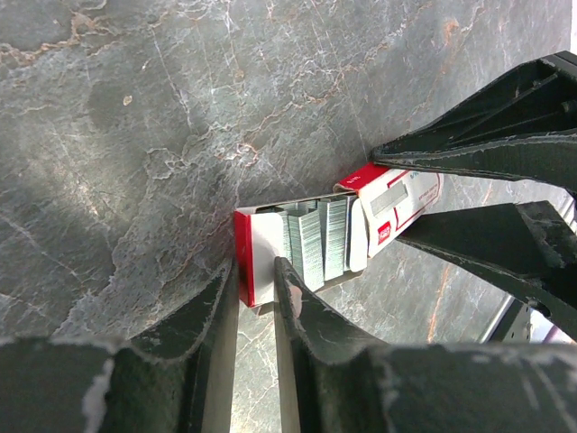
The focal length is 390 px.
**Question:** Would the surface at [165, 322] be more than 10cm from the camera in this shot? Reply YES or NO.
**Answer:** NO

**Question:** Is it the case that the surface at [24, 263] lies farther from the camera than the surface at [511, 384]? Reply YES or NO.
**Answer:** YES

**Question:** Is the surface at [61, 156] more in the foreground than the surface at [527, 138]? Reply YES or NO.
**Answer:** YES

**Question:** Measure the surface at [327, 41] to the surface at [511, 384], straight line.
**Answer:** Close to 16.5cm.

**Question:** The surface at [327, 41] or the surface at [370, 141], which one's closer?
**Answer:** The surface at [327, 41], by the look of it.

